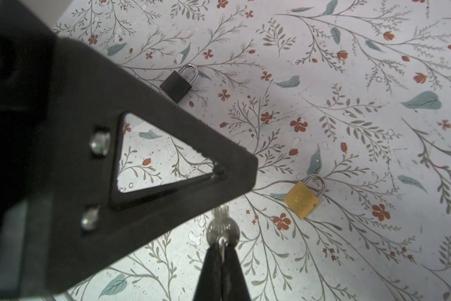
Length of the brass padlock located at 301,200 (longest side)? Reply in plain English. About 4.4 centimetres, I think.
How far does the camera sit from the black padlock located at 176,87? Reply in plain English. Looks like 26.3 centimetres.
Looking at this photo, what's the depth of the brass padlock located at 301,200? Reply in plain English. 20.0 centimetres from the camera.
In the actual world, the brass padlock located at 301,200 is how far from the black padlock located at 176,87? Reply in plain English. Roughly 18.4 centimetres.
